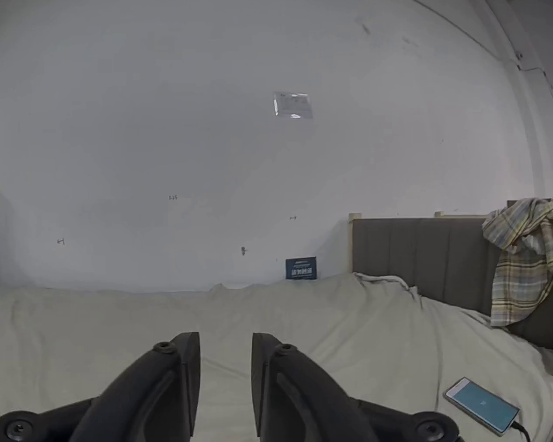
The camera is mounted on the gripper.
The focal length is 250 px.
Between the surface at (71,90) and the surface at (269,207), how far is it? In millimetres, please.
The distance is about 1334 millimetres.
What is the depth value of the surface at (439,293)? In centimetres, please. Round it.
Close to 71 centimetres.
